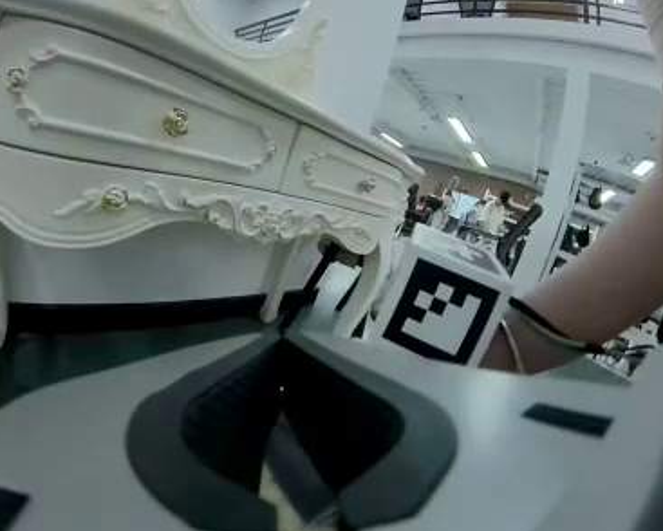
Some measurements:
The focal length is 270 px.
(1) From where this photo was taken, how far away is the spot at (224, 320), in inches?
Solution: 40.9 inches
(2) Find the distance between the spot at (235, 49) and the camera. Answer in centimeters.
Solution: 52.4 centimeters
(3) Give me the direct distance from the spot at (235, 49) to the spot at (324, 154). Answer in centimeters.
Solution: 43.0 centimeters
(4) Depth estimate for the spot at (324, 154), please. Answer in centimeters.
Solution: 44.7 centimeters
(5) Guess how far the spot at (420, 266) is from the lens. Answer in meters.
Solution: 0.160 meters
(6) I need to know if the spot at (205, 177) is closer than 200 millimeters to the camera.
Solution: no
